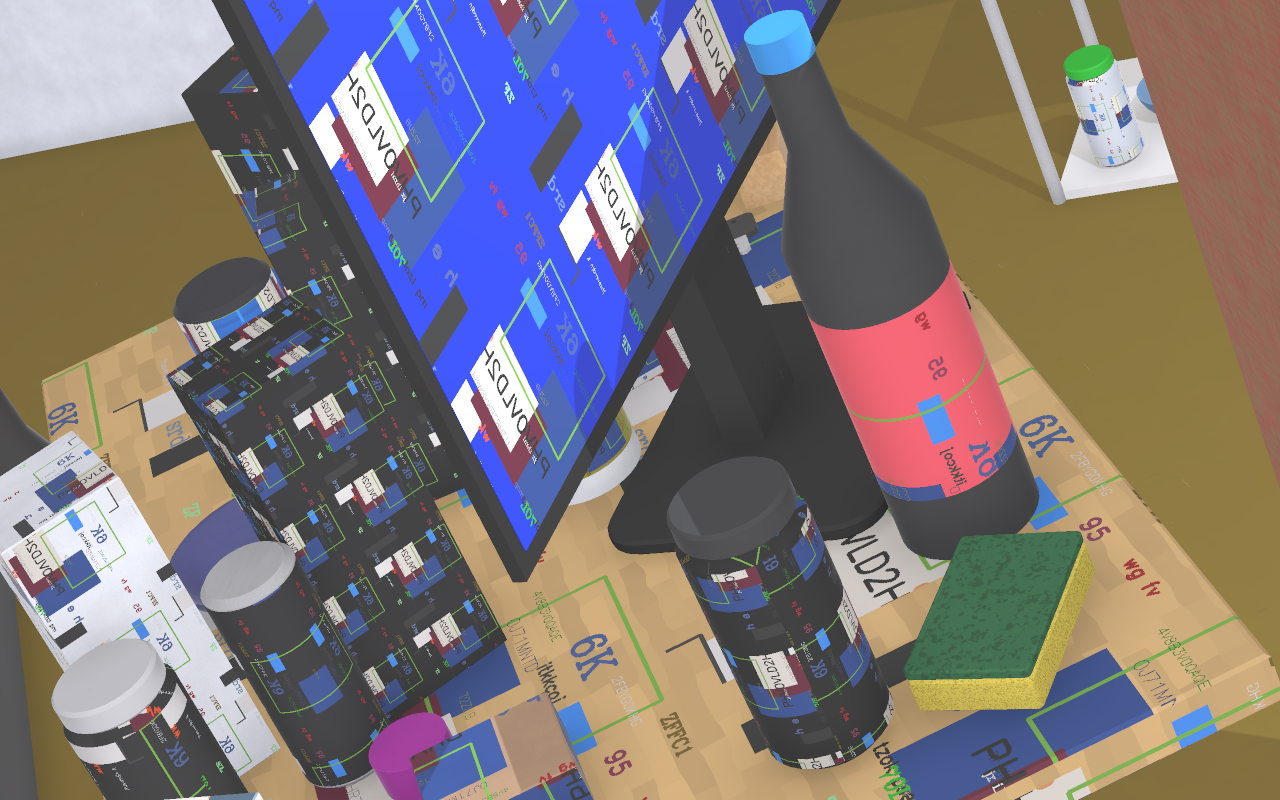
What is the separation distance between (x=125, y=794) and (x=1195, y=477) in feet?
5.630

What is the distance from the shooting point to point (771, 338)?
165.4 cm

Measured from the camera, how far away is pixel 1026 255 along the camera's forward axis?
3.440 m

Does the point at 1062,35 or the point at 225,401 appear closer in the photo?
the point at 225,401

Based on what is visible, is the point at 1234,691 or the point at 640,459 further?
the point at 640,459

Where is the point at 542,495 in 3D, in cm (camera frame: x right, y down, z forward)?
(-4.7, 4.6, 140.0)

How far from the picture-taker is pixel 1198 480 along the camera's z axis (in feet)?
9.754

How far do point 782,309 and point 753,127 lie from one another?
0.485 feet

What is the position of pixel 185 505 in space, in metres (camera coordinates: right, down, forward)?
(-0.288, 0.067, 1.845)

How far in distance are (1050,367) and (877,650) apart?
1810 mm

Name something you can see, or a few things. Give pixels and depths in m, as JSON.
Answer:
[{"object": "cylinder", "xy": [400, 750], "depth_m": 1.509}, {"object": "jar", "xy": [779, 612], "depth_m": 1.347}]

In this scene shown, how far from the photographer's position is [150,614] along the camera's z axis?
5.003 ft

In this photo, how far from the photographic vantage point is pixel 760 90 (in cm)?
164.8

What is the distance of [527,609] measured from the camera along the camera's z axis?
1.609 m

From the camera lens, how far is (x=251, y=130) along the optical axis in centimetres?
180.2

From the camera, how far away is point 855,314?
1.419 meters

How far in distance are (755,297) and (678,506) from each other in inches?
12.10

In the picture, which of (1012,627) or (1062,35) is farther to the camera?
(1062,35)
